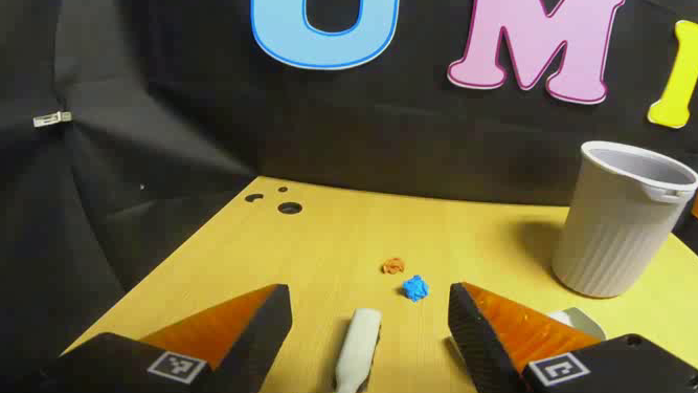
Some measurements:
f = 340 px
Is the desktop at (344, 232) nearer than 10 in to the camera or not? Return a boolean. false
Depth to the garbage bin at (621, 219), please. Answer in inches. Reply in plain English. From the viewpoint of this photo, the garbage bin at (621, 219) is 11.9 in away.
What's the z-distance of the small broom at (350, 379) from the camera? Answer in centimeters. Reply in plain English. The small broom at (350, 379) is at a depth of 26.8 cm.
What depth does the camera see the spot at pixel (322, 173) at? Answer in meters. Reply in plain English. From where the picture was taken, the spot at pixel (322, 173) is about 0.687 m away.
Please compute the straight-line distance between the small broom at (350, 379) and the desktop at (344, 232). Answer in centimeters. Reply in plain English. Going straight from the small broom at (350, 379) to the desktop at (344, 232) covers 33.4 cm.
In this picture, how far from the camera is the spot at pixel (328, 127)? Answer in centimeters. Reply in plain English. The camera is separated from the spot at pixel (328, 127) by 61.5 cm.
